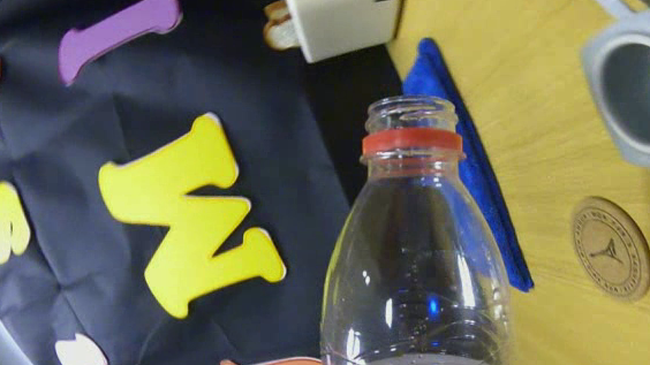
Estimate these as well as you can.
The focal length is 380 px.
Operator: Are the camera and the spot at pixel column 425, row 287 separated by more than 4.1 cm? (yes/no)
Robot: Yes
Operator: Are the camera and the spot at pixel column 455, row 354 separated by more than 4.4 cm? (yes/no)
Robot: Yes
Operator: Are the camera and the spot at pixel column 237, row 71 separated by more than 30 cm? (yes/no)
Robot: Yes
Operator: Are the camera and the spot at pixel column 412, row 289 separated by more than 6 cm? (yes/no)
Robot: Yes
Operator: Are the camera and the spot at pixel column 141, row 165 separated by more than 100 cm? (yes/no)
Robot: No
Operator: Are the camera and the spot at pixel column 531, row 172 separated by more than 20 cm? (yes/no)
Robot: Yes
